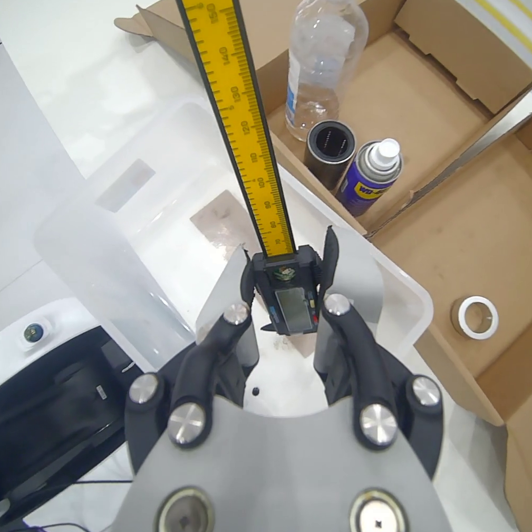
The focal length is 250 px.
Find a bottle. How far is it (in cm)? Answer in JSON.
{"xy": [320, 65], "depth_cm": 21.3}
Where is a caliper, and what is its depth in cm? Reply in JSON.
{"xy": [245, 134], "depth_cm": 8.5}
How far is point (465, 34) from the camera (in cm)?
30.4
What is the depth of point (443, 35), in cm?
32.2
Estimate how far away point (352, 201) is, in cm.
26.7
